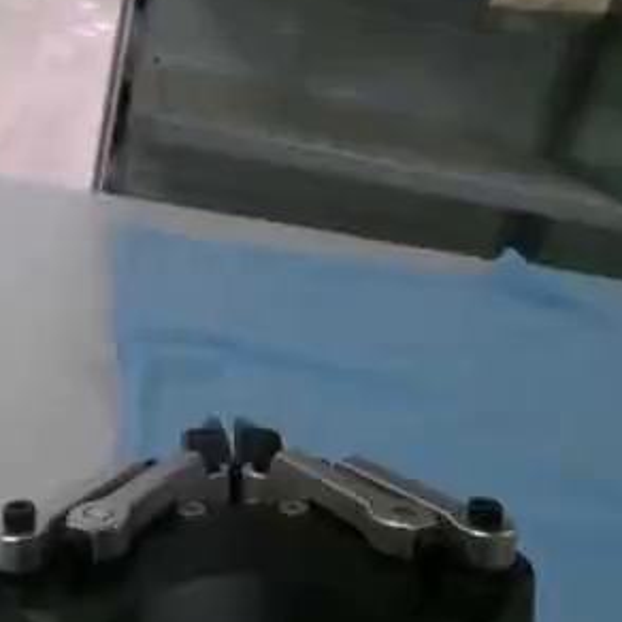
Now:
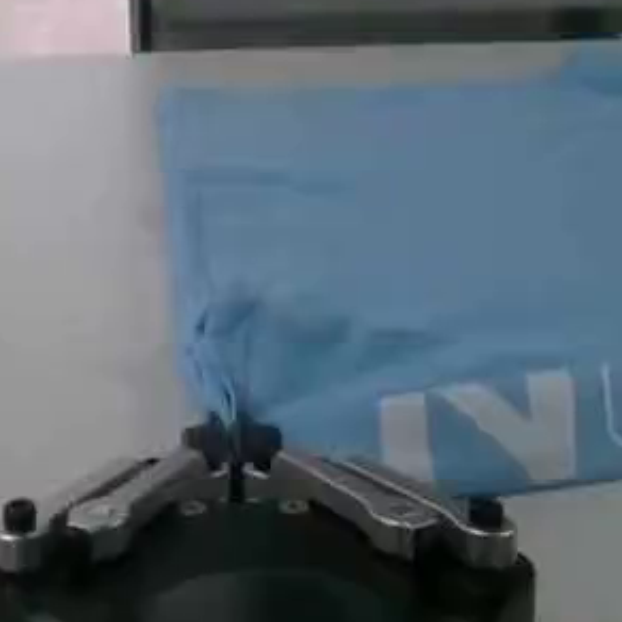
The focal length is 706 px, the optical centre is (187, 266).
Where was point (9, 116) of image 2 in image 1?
out of view
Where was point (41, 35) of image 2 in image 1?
[9, 117]
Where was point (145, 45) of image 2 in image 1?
[114, 162]
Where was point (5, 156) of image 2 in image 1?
out of view
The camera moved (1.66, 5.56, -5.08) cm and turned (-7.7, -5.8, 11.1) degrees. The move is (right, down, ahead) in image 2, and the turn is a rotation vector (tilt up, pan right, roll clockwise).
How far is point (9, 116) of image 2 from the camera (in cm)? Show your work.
In image 1: out of view, so can't triangulate
Estimated depth: about 45.1 cm
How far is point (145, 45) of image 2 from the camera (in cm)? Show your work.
In image 1: (114, 162)
Lens distortion: small
Corrected for the turn = (114, 162) rotated by (7.7, 5.8, -11.1) degrees = (156, 74)
Disparity in y = 74 - 45 = 29 px
Pixels from centre = 74 - 266 = -192 px
Depth = (focal length * move down - pixels from centre * move ahead) / disparity = (706 * 5.56 - (-192) * (-5.08)) / 29 = (3925.36 - 975.36) / 29 = 2950 / 29 = 101.7 cm
